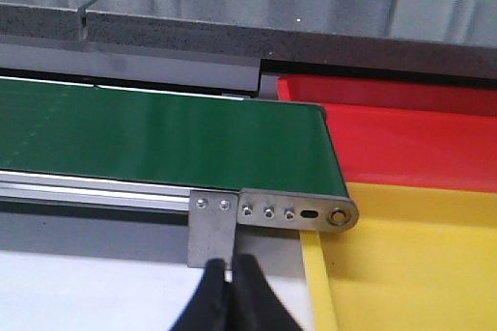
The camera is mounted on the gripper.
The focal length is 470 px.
Among the metal bracket seen at (213, 209) and the yellow tray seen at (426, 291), the end effector's fingertips are closer to the metal bracket.
